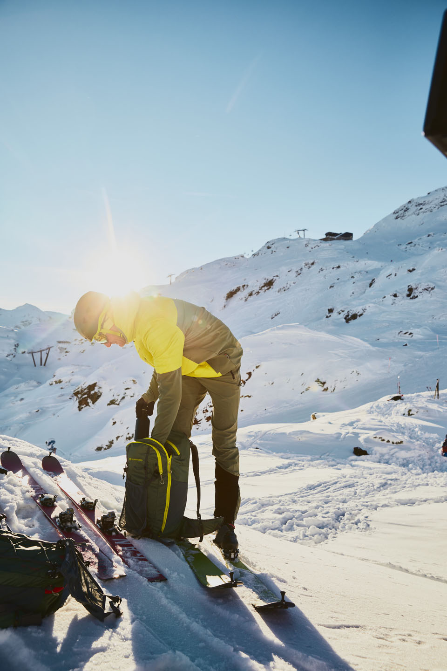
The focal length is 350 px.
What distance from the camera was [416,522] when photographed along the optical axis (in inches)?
175

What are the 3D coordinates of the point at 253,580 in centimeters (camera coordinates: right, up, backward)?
(20, -169, -238)

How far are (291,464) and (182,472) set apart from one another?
17.8ft

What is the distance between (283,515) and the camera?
4707mm

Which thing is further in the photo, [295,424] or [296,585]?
[295,424]

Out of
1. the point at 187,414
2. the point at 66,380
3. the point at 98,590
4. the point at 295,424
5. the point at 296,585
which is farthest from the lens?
the point at 66,380

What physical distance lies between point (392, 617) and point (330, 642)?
67 centimetres

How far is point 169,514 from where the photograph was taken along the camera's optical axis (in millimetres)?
2746

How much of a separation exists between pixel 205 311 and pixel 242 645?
7.15 ft

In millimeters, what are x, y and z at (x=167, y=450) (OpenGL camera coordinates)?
(-446, -920, -2771)

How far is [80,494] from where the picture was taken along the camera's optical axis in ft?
11.2

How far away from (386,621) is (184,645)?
130 centimetres

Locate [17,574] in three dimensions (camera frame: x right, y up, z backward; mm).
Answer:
(-910, -1057, -1530)

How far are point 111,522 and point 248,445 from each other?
7080 millimetres

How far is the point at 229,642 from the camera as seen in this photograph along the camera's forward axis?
1677mm

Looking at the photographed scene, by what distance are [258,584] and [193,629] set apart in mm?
756

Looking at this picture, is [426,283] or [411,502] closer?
[411,502]

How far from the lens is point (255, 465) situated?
7.61 metres

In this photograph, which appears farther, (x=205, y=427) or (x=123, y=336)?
(x=205, y=427)

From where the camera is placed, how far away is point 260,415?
53.2 ft

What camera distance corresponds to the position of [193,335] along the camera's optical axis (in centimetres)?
282

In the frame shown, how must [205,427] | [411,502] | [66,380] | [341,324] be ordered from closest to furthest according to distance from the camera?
[411,502], [205,427], [341,324], [66,380]

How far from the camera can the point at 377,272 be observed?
3262 cm
